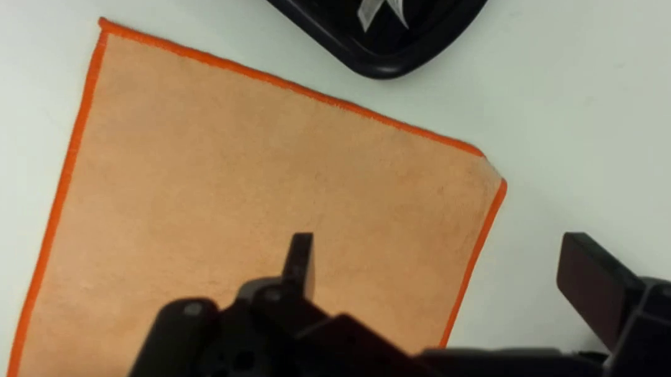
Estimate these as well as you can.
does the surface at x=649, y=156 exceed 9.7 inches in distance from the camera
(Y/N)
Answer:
Y
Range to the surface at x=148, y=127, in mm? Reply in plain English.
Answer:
The surface at x=148, y=127 appears at a camera distance of 280 millimetres.
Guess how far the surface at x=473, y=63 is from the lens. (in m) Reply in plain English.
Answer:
The surface at x=473, y=63 has a depth from the camera of 0.310 metres.
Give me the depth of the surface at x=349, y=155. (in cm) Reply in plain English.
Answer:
The surface at x=349, y=155 is at a depth of 30.3 centimetres.
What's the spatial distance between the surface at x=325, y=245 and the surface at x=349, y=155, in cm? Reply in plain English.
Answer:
The vector from the surface at x=325, y=245 to the surface at x=349, y=155 has a length of 6.3 centimetres.
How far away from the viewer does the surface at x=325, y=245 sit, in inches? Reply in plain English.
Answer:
The camera sees the surface at x=325, y=245 at a depth of 12.2 inches.
